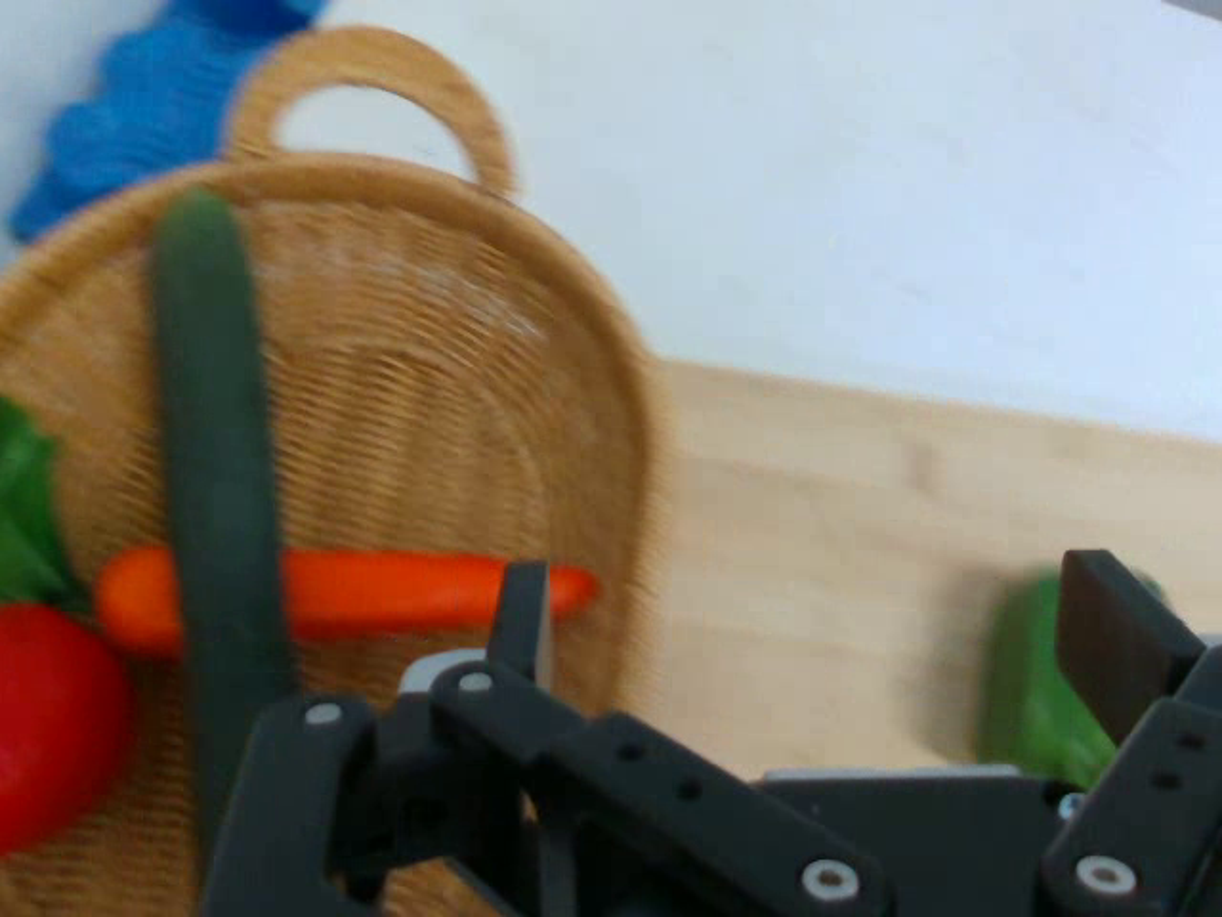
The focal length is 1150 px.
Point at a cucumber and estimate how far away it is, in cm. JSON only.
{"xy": [205, 323], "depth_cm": 39.8}
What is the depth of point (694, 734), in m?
0.43
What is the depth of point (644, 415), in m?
0.42
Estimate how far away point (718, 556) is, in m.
0.47
